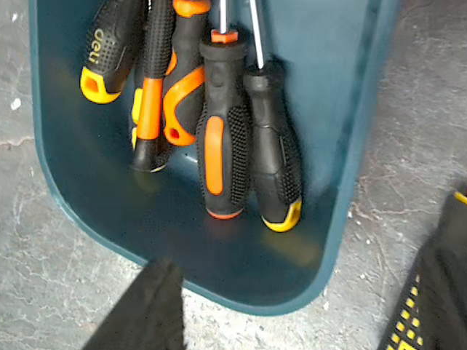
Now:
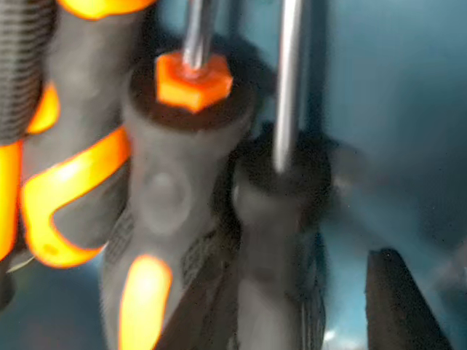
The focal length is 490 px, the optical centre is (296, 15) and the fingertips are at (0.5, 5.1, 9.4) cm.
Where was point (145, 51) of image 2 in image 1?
[206, 35]
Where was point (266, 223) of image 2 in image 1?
[258, 91]
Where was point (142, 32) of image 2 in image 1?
[205, 24]
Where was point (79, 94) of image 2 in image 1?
[184, 48]
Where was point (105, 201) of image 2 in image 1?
[195, 101]
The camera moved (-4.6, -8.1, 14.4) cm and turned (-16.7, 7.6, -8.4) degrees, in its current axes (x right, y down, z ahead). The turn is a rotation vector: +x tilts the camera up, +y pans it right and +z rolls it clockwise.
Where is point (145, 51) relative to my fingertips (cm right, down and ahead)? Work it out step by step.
Match in image 1: (206, 35)
Lens distortion: small
With the camera's turn undone = (206, 35) rotated by (16.7, -7.6, 8.4) degrees = (141, -132)
Parallax in y = -132 - 51 = -183 px
Pixels from centre = -132 - 15 = -147 px
Depth = (focal length · move down - pixels from centre · move ahead) / parallax = (490 · (-8.1) - (-147) · 14.4) / (-183) = (-3969 - (-2116.8)) / (-183) = -1852.2 / (-183) = 10.1 cm
Right of the camera = (x - centre x) · depth / focal length = (145 - 296) · 10.1 / 490 = -3.1 cm
Down from the camera = (y - centre y) · depth / focal length = (51 - 15) · 10.1 / 490 = 0.7 cm
Offset = (right, down, depth) - fingertips = (-3.1, 0.7, 10.1) - (0.5, 5.1, 9.4) = (-3.6, -4.4, 0.7) cm
Between the fingers? no
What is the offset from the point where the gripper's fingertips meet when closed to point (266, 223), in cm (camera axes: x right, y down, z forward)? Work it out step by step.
Match in image 1: (258, 91)
Lens distortion: small
With the camera's turn undone = (258, 91) rotated by (16.7, -7.6, 8.4) degrees = (191, -64)
Parallax in y = -64 - 223 = -287 px
Pixels from centre = -64 - 15 = -79 px
Depth = (focal length · move down - pixels from centre · move ahead) / parallax = (490 · (-8.1) - (-79) · 14.4) / (-287) = (-3969 - (-1137.6)) / (-287) = -2831.4 / (-287) = 9.9 cm
Right of the camera ≈ -0.6 cm
Down from the camera ≈ 3.9 cm
Offset = (right, down, depth) - fingertips = (-0.6, 3.9, 9.9) - (0.5, 5.1, 9.4) = (-1.1, -1.2, 0.5) cm
Between the fingers? maybe
